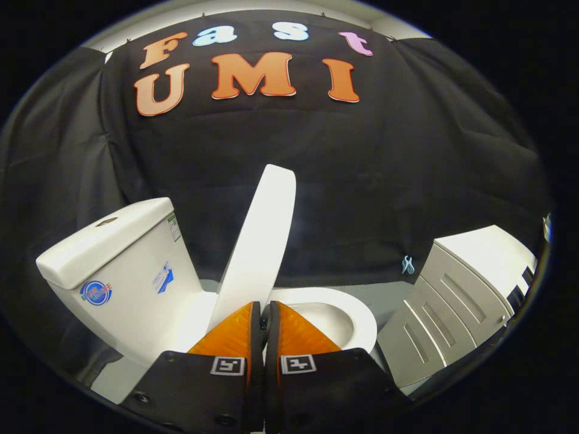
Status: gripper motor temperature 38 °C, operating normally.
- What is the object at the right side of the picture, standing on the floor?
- It is a pale, cabinet-like unit with drawer-like panels on its front.
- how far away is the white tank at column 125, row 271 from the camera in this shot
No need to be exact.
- ~235 millimeters.
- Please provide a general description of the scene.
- A white toilet with its lid raised stands in front of a black fabric backdrop decorated with colourful letters. A pale unit with drawer-like panels is on the right. A gripper with orange and black fingers bearing square markers extends into view from the bottom.
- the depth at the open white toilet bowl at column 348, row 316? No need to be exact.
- ~452 millimeters.
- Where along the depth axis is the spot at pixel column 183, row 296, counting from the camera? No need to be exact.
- ~411 millimeters.
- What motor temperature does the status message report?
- 38 °C
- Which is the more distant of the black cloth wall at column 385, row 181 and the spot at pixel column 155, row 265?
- The black cloth wall at column 385, row 181.
